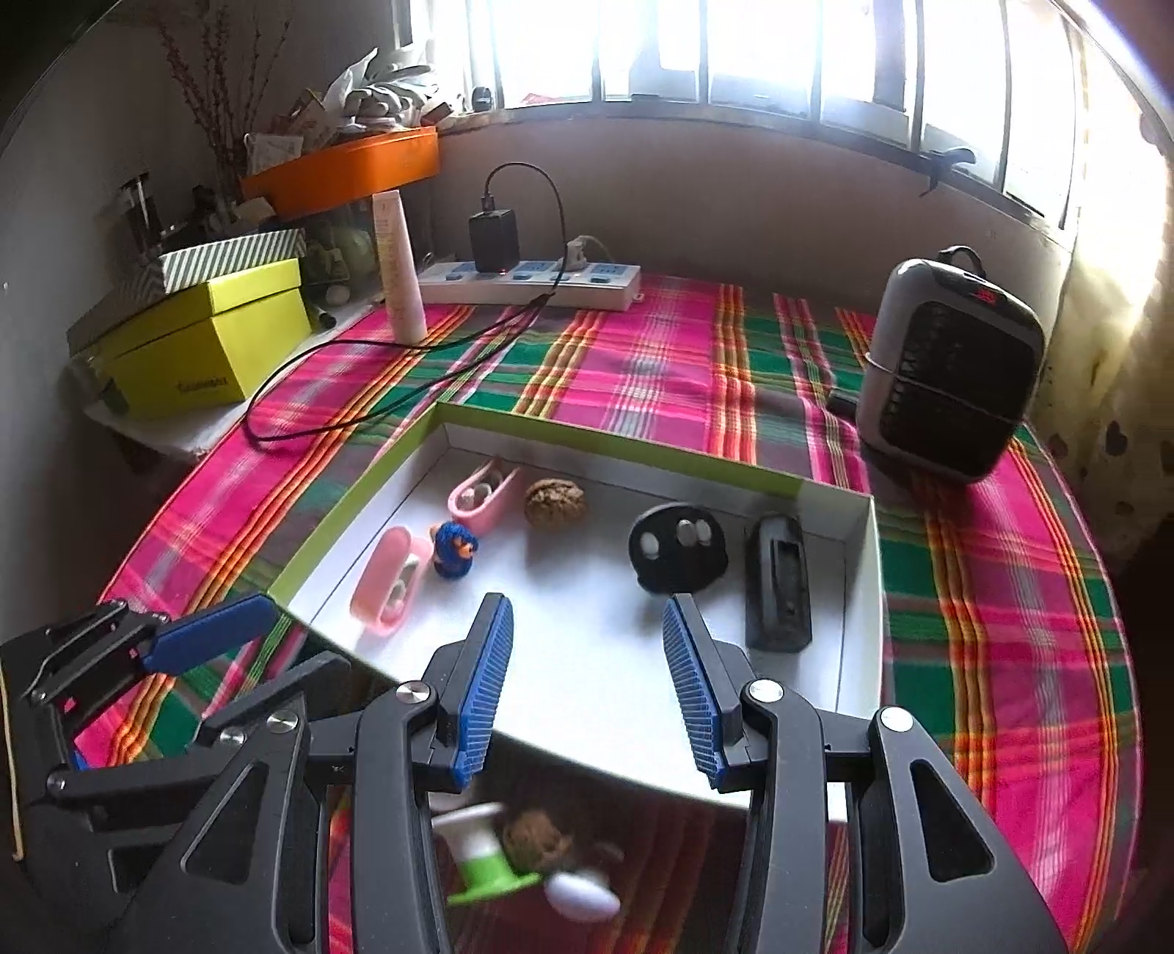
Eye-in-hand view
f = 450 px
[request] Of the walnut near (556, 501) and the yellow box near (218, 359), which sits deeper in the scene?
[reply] The yellow box.
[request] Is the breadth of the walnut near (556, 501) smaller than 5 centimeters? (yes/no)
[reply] Yes.
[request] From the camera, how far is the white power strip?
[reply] Roughly 39.0 centimeters.
